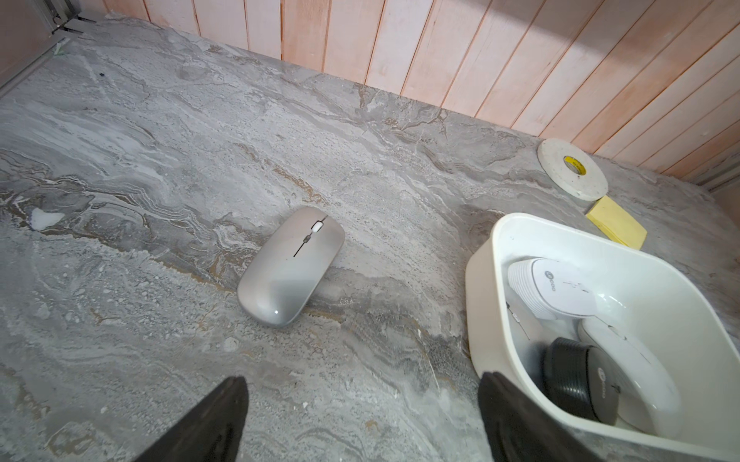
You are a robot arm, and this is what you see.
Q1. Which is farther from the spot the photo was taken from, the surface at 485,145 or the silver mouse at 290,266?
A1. That's the surface at 485,145.

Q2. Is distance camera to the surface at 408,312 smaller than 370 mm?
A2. yes

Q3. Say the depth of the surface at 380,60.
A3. 406 mm, roughly.

